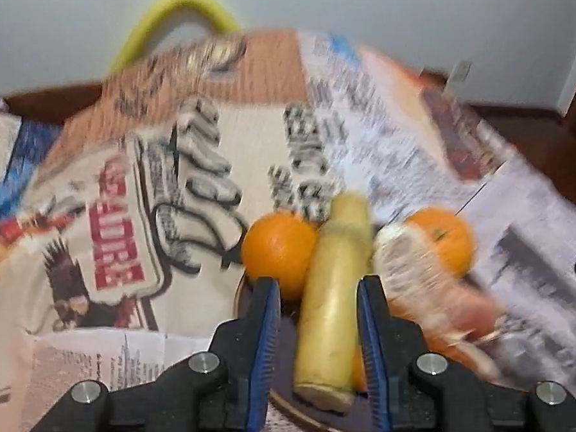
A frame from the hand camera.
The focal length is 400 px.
How far is the large orange near [450, 233] from where the picture was taken?
[1] 282 mm [2] 166 mm [3] 98 mm [4] 478 mm

[1]

How long do you think the large orange near [450, 233] is?
[1] 57 mm [2] 203 mm [3] 383 mm [4] 108 mm

[1]

